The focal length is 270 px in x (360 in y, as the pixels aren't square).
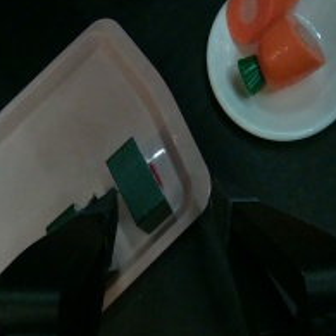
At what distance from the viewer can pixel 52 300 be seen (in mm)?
69

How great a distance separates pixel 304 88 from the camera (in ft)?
0.63

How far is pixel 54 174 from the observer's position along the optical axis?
21.2cm

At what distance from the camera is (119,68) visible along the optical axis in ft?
0.74

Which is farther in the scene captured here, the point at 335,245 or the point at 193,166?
the point at 193,166

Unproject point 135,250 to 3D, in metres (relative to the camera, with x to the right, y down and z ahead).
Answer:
(-0.023, 0.043, 0.187)

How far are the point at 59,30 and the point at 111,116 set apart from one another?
9.6cm

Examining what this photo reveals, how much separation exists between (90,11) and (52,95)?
0.236 ft

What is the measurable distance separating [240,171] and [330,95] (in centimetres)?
6.9

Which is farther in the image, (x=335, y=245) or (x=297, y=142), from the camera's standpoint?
(x=297, y=142)

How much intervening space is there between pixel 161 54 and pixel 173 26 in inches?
0.87

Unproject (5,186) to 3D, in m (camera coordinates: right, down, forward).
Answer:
(-0.136, 0.012, 0.218)

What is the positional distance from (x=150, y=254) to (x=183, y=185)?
4.2 cm

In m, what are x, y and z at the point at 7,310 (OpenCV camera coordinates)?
(-0.042, 0.028, 0.068)

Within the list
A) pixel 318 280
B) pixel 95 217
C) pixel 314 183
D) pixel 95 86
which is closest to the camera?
pixel 318 280

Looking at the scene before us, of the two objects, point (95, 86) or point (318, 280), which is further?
point (95, 86)

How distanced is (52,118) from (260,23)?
172mm

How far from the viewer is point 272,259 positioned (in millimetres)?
88

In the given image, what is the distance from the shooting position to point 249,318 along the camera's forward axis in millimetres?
109

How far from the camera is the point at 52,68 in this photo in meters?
0.23

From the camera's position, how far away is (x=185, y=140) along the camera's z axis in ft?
0.63

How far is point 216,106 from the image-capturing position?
20.4cm

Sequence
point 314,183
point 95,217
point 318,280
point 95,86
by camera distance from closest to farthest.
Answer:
point 318,280 < point 95,217 < point 314,183 < point 95,86
